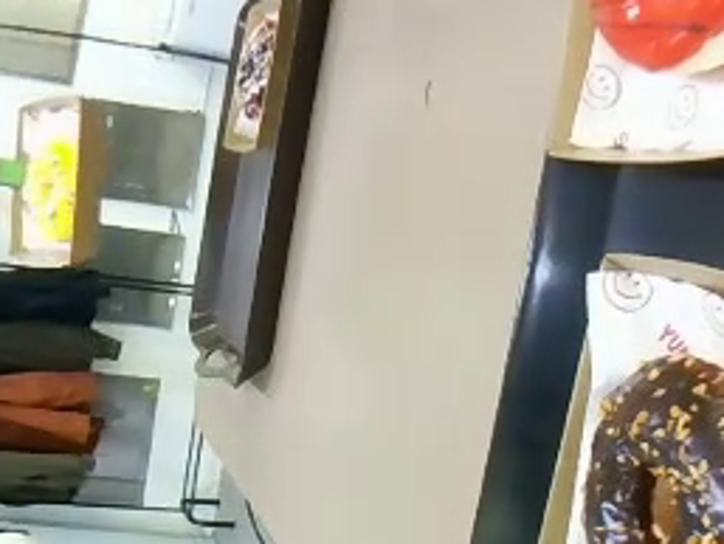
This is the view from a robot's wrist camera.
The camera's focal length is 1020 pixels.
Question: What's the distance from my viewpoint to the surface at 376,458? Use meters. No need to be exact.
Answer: 0.63 meters.

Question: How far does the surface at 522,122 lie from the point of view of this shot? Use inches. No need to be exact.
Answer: 20 inches.

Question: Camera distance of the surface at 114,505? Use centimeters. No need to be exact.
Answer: 432 centimeters.

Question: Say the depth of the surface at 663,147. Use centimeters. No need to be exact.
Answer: 36 centimeters.

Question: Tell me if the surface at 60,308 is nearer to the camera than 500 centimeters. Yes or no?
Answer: Yes.

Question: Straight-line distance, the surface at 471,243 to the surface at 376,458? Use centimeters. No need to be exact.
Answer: 16 centimeters.

